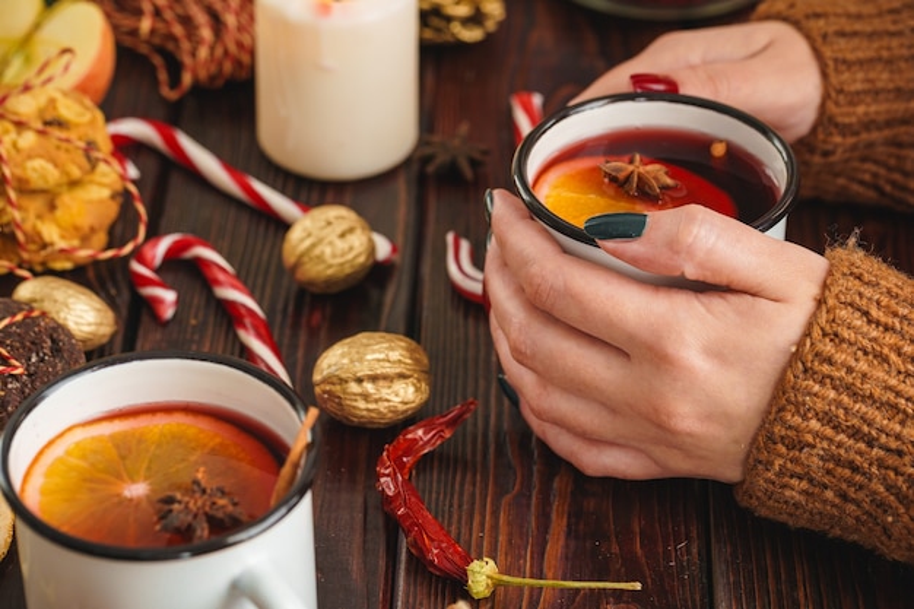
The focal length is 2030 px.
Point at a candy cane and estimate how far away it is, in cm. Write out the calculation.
Location: (219, 171)
Edge pixels: (108, 121), (392, 259)
Size in the image = √((392 − 108)² + (259 − 121)²) = 316 px
Real size ≈ 11.4 cm
Distance = focal length × real size ÷ size in the image = 2030 × 11.4 ÷ 316 = 73.2 cm
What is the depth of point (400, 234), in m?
0.723
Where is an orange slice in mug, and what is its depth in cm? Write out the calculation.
Location: (143, 473)
Edge pixels: (21, 491), (272, 453)
Size in the image = √((272 − 21)² + (491 − 453)²) = 254 px
Real size ≈ 6.8 cm
Distance = focal length × real size ÷ size in the image = 2030 × 6.8 ÷ 254 = 54.3 cm
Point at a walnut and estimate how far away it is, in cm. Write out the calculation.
Location: (373, 378)
Edge pixels: (314, 386), (428, 373)
Size in the image = √((428 − 314)² + (386 − 373)²) = 115 px
Real size ≈ 3.6 cm
Distance = focal length × real size ÷ size in the image = 2030 × 3.6 ÷ 115 = 63.5 cm
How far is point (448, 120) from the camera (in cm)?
78.4
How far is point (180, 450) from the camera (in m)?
0.547
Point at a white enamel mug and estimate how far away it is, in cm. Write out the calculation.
Location: (651, 119)
Edge pixels: (514, 162), (792, 154)
Size in the image = √((792 − 514)² + (162 − 154)²) = 278 px
Real size ≈ 8.6 cm
Distance = focal length × real size ÷ size in the image = 2030 × 8.6 ÷ 278 = 62.8 cm
